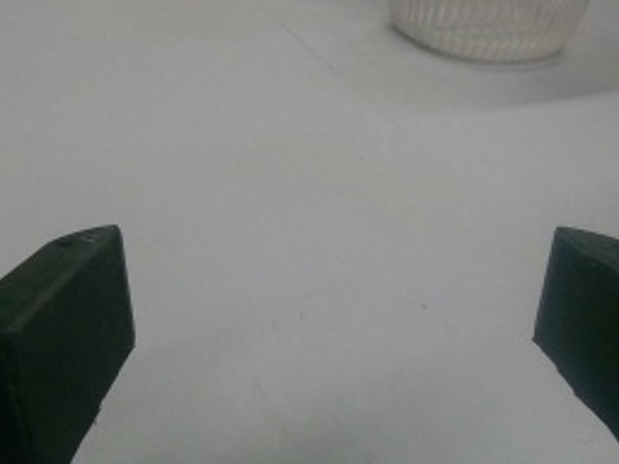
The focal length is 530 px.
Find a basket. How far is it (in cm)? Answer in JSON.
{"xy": [487, 27], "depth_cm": 30.3}
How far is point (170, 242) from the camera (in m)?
0.182
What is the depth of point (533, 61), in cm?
33.3
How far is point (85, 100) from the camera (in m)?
0.240
